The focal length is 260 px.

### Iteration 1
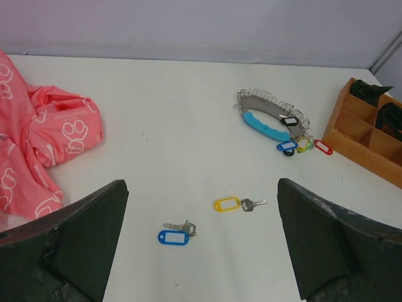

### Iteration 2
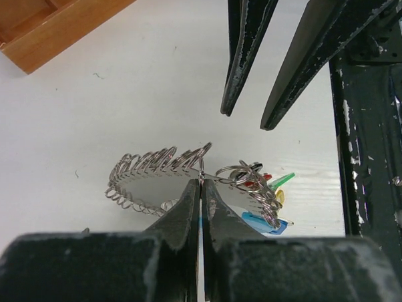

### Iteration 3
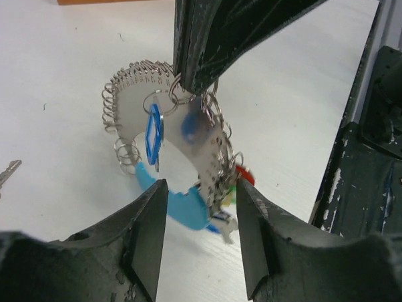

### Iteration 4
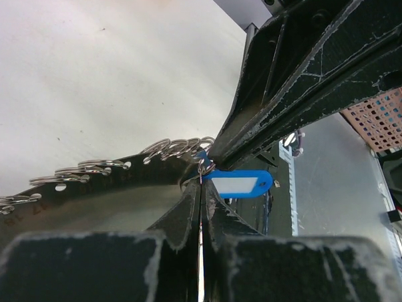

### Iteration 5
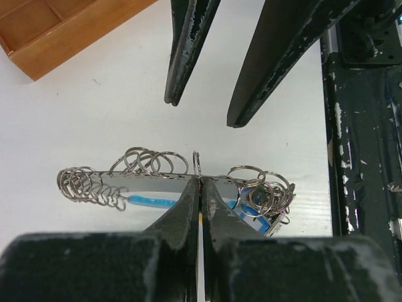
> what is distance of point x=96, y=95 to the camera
36.1cm
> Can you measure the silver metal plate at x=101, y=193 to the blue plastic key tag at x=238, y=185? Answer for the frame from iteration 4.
8.0cm
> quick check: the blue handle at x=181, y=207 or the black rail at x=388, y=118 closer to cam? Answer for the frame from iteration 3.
The blue handle
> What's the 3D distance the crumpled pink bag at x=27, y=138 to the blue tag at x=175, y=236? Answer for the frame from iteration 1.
28.4cm
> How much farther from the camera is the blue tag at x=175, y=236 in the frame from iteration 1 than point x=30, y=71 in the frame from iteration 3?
11.1cm
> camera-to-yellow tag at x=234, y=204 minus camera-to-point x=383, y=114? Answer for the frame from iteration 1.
-15.3cm
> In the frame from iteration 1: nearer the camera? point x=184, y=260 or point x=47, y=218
Point x=47, y=218
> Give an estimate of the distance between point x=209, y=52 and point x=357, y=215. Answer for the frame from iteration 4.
42.7cm
